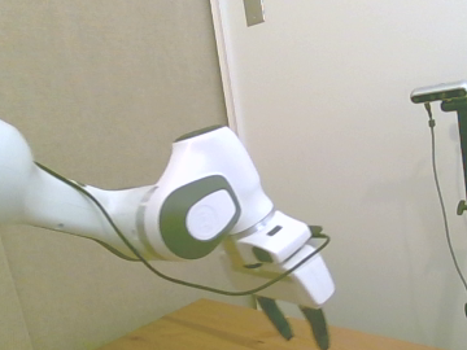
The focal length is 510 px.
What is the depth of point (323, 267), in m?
0.637
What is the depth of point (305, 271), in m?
0.624
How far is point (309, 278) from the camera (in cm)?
62.5
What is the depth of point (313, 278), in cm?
62.8
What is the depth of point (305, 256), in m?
0.630
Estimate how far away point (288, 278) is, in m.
0.662
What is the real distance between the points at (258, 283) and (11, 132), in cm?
38.8
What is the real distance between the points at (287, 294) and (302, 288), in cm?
4.9
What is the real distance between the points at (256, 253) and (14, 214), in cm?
27.9
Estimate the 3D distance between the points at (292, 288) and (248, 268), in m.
0.097
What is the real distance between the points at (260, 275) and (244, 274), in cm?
4.4
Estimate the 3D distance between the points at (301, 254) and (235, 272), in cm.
17.8
